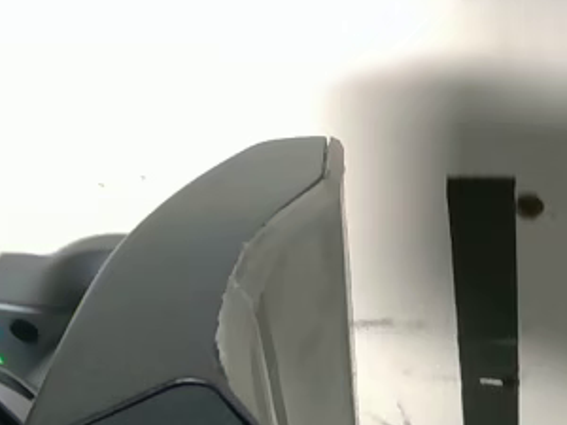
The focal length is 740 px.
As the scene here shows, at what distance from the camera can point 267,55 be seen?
0.214 metres

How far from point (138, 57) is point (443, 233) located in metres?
0.108

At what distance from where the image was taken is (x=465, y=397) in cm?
26.1

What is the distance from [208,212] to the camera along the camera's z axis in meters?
0.098

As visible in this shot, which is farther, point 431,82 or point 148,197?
point 148,197

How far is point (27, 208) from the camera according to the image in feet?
0.895

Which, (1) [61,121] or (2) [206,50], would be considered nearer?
(2) [206,50]

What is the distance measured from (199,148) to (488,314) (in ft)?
0.356

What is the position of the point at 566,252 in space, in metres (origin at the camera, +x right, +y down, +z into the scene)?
(0.086, 0.012, 0.219)

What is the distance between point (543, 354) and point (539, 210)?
5.6 cm

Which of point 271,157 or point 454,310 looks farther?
point 454,310

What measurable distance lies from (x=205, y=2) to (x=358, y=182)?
7.0cm

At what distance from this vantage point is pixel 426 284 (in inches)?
9.45

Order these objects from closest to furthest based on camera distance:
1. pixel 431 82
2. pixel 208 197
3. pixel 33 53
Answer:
1. pixel 208 197
2. pixel 431 82
3. pixel 33 53

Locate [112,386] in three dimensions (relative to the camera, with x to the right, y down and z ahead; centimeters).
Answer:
(-1.7, 1.8, 7.7)

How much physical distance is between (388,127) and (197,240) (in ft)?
0.430

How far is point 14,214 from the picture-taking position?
0.276m

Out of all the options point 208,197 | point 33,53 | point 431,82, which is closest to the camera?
point 208,197

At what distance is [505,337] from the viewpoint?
24.2 cm

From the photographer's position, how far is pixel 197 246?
0.304 feet

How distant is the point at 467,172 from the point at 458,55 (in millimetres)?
36

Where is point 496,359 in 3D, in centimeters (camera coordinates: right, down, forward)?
(7.3, 5.1, 24.8)

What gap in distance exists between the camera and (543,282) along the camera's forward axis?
227 millimetres
